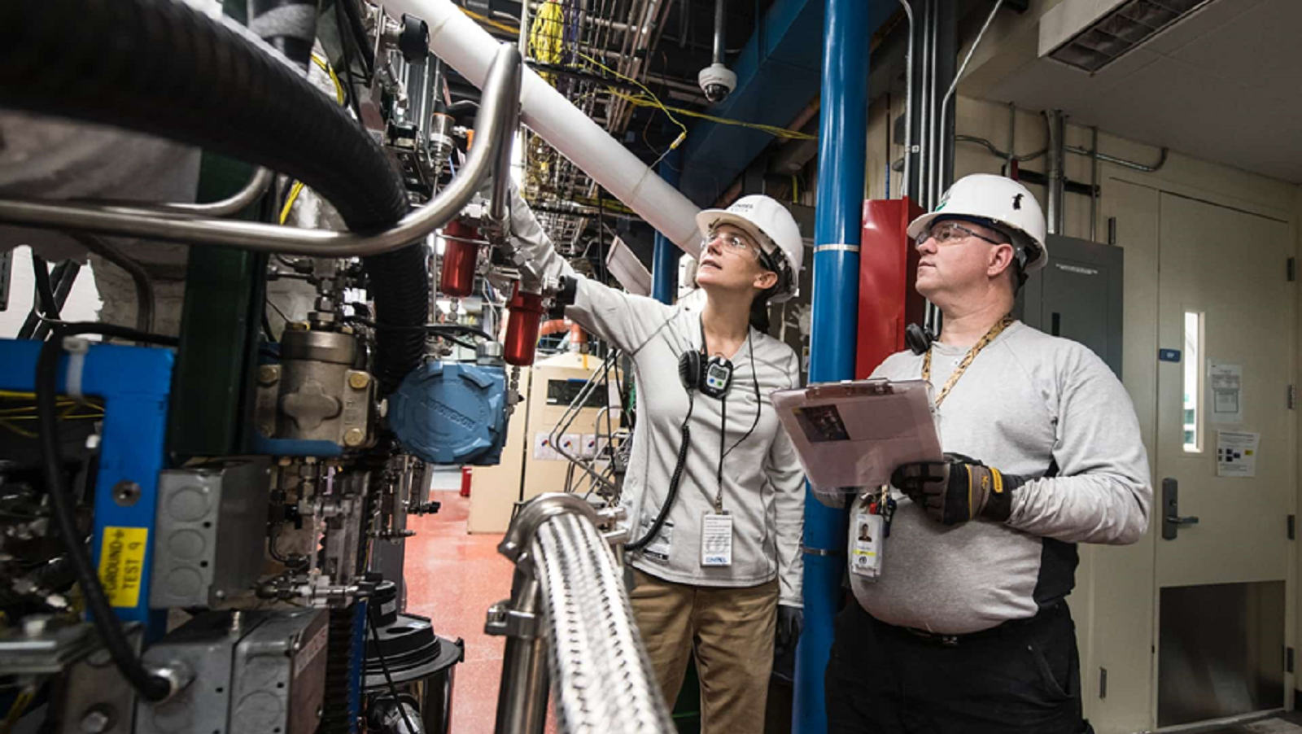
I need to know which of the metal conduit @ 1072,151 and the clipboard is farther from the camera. The metal conduit
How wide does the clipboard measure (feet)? 0.8 ft
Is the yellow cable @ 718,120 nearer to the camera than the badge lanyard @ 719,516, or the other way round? The badge lanyard
